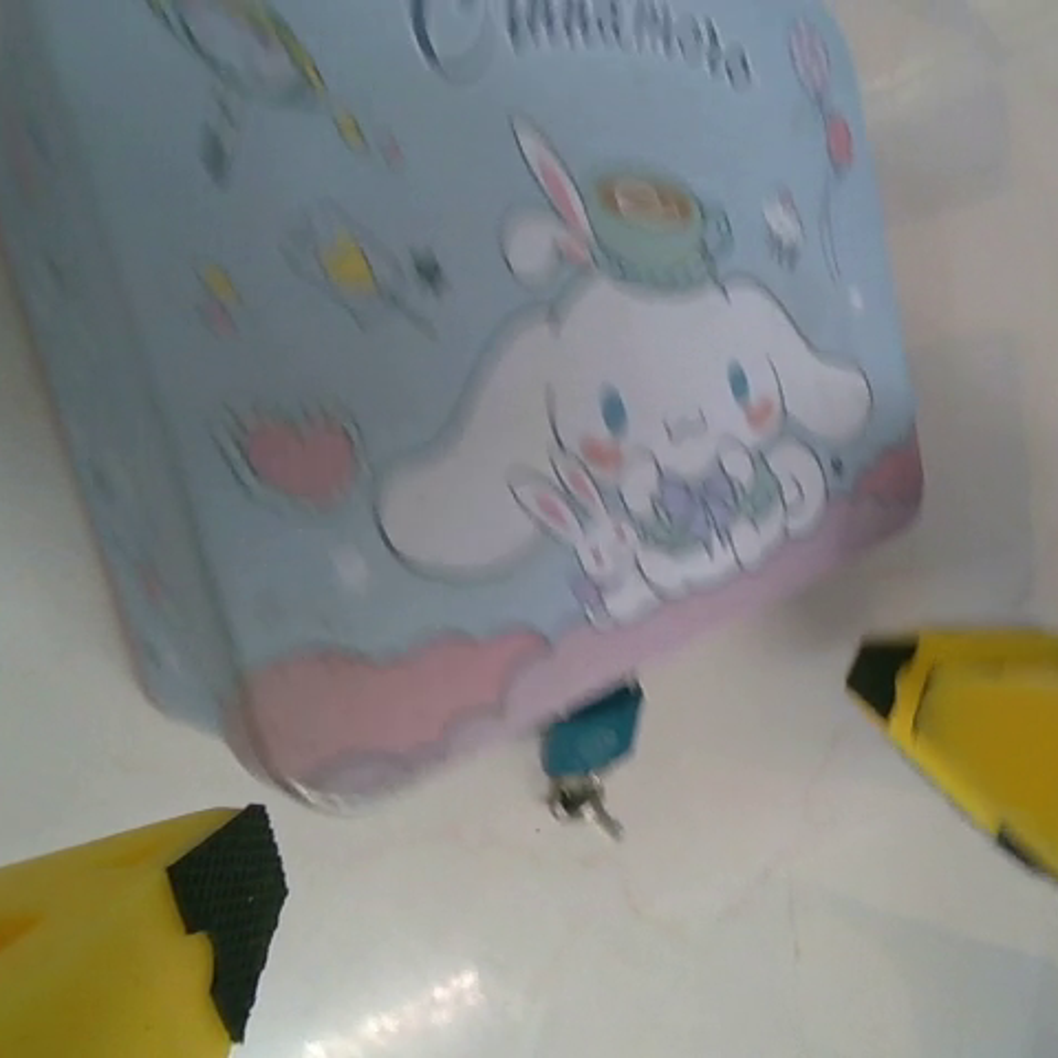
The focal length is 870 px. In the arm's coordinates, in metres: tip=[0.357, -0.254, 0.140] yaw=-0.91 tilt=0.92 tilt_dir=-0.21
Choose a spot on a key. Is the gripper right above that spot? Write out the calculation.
Key: pixel (591, 805)
Spot straight below the gripper: (438, 788)
Error right in the image ~ 0.091 m
Error up in the image ~ -0.029 m
Image right, in the arm's axes = (cos(yaw), sin(yaw)) = (cos(-0.91), sin(-0.91)) = (0.614, -0.790)
Image up, in the arm's axes = (-sin(yaw), cos(yaw)) = (0.790, 0.614)
Move = error right * image right + error up * image up = 0.091 * (0.614, -0.790) + (-0.029) * (0.790, 0.614) = (0.033, -0.090) m
Goal = tip + move = (0.357, -0.254) + (0.033, -0.090) = (0.390, -0.344) m
Distance to move = sqrt(0.033**2 + (-0.090)**2) = 0.096 m
Lined up (within 0.02 m)? 0.096 >= 0.02, so no
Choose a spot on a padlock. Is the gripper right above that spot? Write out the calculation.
Padlock: pixel (605, 724)
Spot straight below the gripper: (438, 788)
Error right in the image ~ 0.075 m
Error up in the image ~ -0.003 m
Image right, in the arm's axes = (cos(yaw), sin(yaw)) = (cos(-0.91), sin(-0.91)) = (0.614, -0.790)
Image up, in the arm's axes = (-sin(yaw), cos(yaw)) = (0.790, 0.614)
Move = error right * image right + error up * image up = 0.075 * (0.614, -0.790) + (-0.003) * (0.790, 0.614) = (0.044, -0.061) m
Goal = tip + move = (0.357, -0.254) + (0.044, -0.061) = (0.401, -0.315) m
Distance to move = sqrt(0.044**2 + (-0.061)**2) = 0.075 m
Lined up (within 0.02 m)? 0.075 >= 0.02, so no
